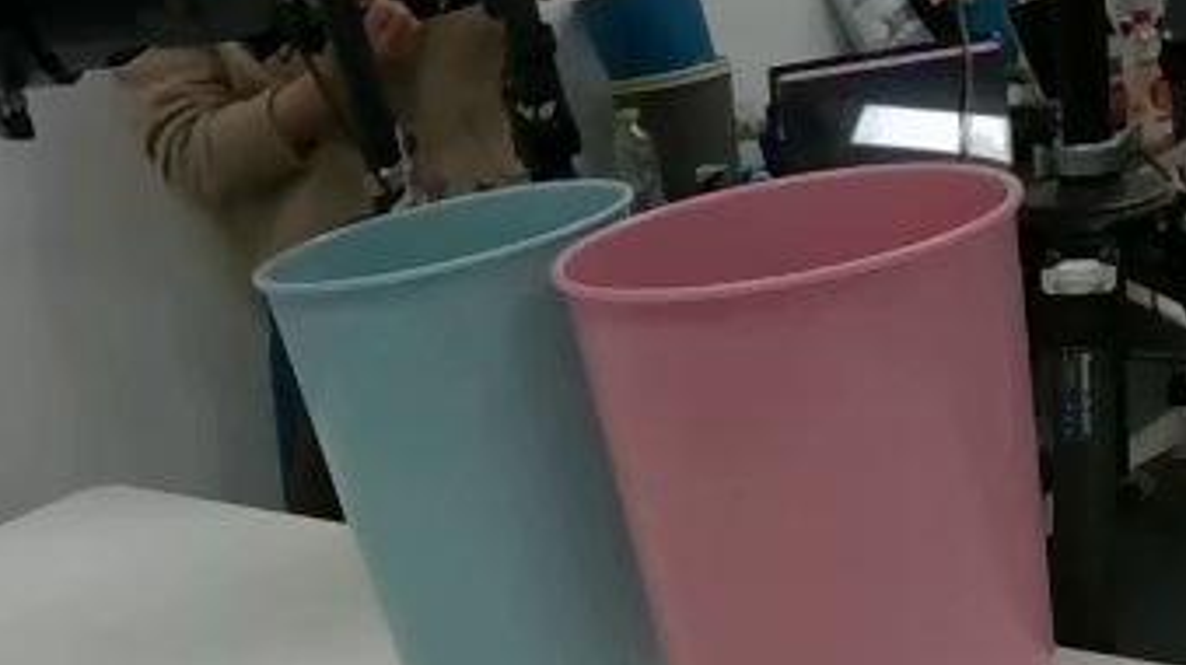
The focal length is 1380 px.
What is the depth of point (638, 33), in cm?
178.7
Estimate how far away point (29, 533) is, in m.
1.008
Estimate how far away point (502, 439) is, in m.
0.539
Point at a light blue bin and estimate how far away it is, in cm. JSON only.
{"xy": [449, 400], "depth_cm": 52.9}
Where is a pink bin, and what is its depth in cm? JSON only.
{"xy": [823, 453], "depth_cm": 42.2}
